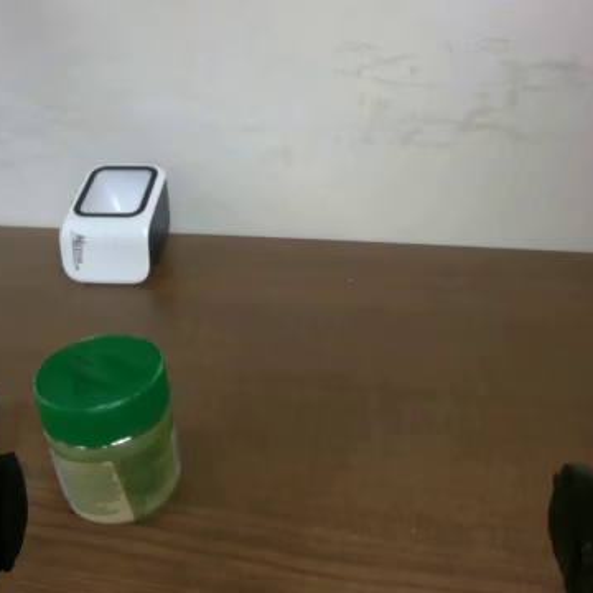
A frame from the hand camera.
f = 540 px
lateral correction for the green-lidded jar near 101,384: Left
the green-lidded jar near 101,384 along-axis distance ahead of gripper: 14.7 centimetres
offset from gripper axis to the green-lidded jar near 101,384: Left by 8.5 centimetres, down by 7.8 centimetres
